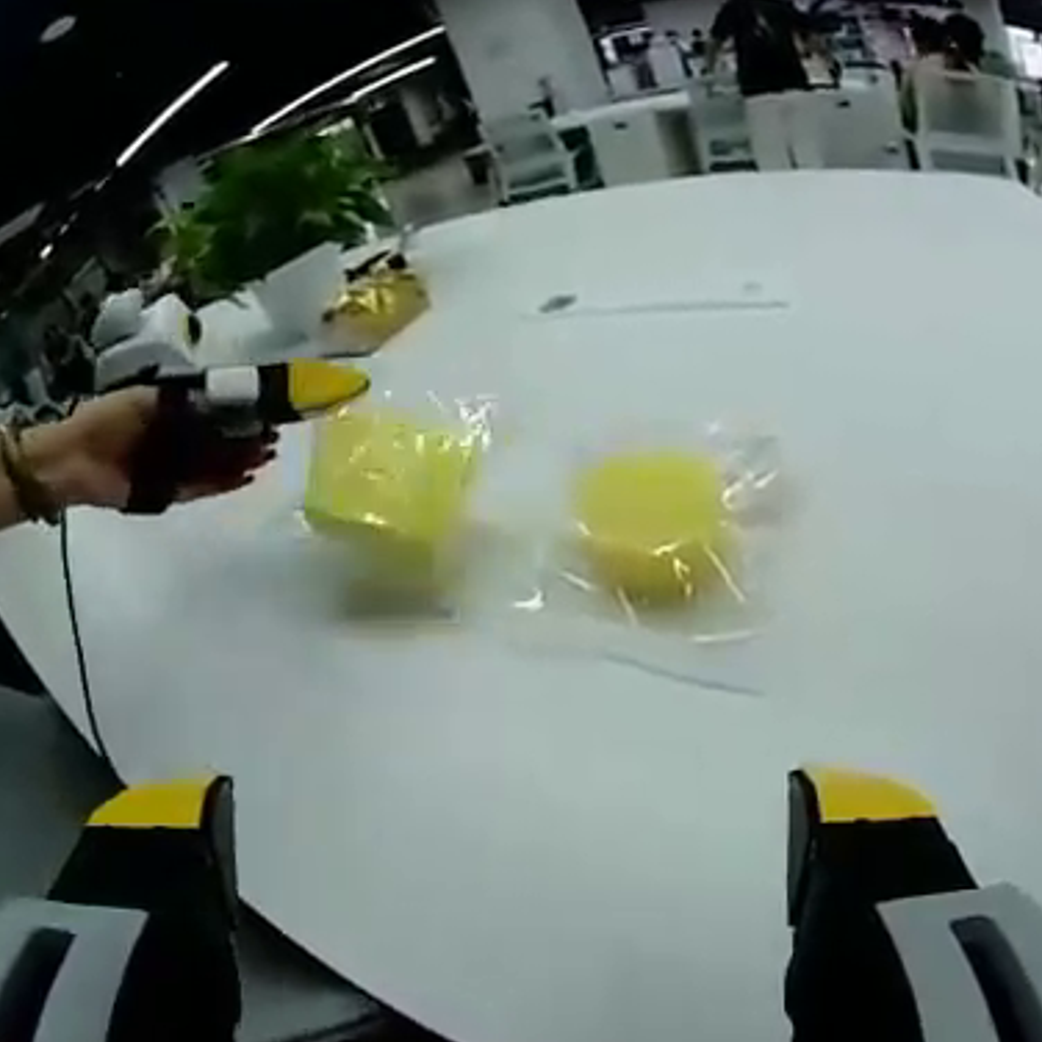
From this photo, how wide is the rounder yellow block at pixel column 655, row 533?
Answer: 7.0 cm
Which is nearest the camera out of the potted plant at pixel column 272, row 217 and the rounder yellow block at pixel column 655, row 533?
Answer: The rounder yellow block
